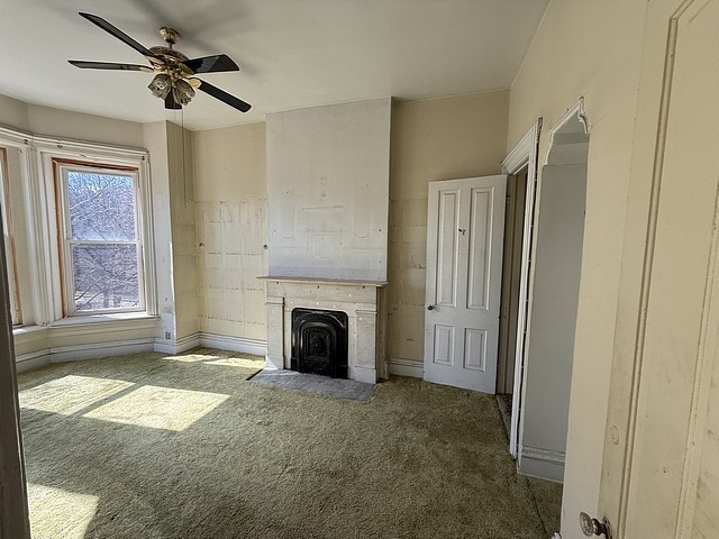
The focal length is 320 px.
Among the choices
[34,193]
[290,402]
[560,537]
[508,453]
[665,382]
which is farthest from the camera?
[34,193]

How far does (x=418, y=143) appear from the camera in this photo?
334cm

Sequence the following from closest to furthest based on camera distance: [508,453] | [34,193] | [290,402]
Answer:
1. [508,453]
2. [290,402]
3. [34,193]

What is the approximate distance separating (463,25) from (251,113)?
2.55m

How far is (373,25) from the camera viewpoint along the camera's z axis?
2139 millimetres

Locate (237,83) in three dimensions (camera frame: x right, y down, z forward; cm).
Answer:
(-114, -174, 297)

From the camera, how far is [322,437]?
2436 mm

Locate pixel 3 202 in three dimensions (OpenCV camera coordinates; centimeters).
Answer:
(-373, -70, 333)

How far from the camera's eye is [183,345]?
13.8 feet

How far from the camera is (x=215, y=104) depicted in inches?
135

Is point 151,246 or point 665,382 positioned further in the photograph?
point 151,246

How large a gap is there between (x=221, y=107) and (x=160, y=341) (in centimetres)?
305

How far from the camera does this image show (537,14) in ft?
6.48

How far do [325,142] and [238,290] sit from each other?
2234 mm

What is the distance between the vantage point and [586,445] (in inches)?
46.7

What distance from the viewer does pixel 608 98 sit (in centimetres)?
113

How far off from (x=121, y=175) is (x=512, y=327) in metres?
4.93

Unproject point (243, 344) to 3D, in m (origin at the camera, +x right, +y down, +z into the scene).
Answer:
(-1.57, 1.01, 4.28)

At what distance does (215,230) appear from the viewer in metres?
4.28

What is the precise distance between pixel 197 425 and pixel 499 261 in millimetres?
2978

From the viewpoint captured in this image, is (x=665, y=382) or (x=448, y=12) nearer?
(x=665, y=382)

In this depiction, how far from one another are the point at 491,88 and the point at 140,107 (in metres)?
3.75

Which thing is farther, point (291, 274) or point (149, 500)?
point (291, 274)
